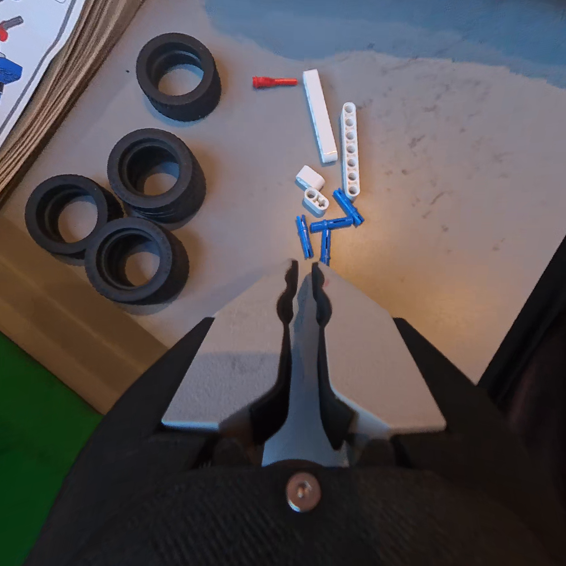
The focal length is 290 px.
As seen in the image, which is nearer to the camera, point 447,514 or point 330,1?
point 447,514

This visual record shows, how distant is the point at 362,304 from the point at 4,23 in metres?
0.231

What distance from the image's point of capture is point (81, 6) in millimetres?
161

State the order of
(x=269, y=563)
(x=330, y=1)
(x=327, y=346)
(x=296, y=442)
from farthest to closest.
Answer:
1. (x=330, y=1)
2. (x=296, y=442)
3. (x=327, y=346)
4. (x=269, y=563)

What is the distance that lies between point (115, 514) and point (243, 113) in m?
0.188

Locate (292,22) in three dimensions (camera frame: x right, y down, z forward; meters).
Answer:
(0.008, -0.159, 0.180)

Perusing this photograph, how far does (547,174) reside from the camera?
16.3 cm

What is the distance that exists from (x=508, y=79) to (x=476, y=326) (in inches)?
6.09

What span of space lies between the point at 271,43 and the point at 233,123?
0.183 feet

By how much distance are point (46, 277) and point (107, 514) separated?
0.159m

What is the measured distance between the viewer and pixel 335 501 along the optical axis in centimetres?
4.7

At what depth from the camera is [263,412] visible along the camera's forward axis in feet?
0.225

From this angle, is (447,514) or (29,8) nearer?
(447,514)

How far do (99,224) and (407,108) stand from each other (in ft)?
0.611

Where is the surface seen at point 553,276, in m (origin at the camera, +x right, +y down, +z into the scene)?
(0.245, -0.006, 0.239)

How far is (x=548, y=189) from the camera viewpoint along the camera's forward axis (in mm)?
162

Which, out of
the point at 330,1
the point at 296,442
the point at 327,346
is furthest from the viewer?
the point at 330,1

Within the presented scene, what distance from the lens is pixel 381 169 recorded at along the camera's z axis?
0.169 meters

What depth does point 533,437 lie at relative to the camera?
0.646ft

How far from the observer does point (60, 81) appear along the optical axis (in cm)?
16.9

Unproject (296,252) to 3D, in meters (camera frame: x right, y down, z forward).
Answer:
(0.009, -0.017, 0.166)

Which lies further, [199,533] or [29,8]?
[29,8]

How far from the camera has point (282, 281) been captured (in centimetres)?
11.4
